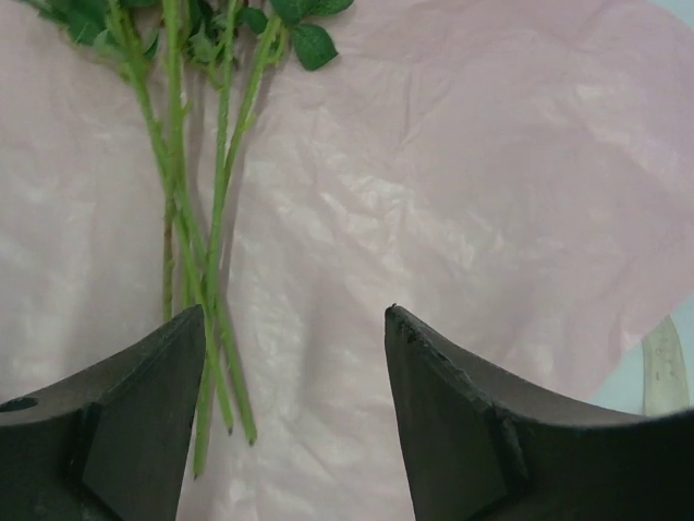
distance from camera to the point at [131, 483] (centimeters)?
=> 8 cm
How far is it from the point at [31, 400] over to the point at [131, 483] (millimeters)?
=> 23 mm
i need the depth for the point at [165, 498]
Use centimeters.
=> 10 cm
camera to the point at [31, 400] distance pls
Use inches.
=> 3 in
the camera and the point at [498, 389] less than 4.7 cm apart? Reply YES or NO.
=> NO
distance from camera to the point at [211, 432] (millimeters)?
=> 257 mm
